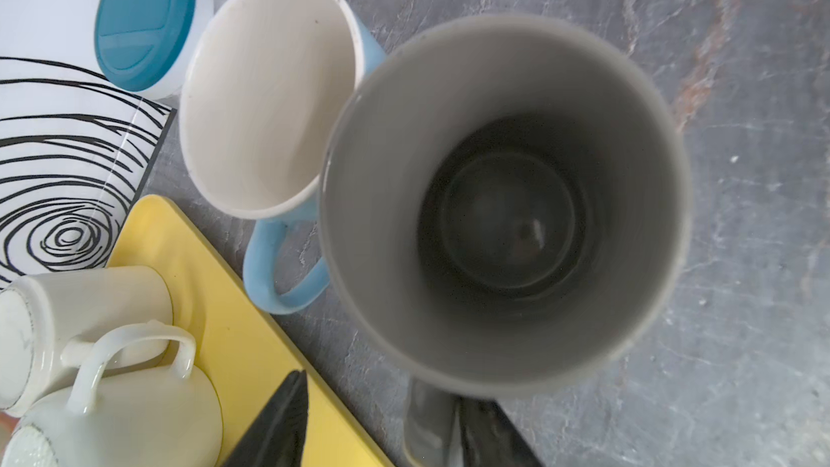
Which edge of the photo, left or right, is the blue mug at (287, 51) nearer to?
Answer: left
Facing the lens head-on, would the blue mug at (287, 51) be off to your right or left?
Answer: right
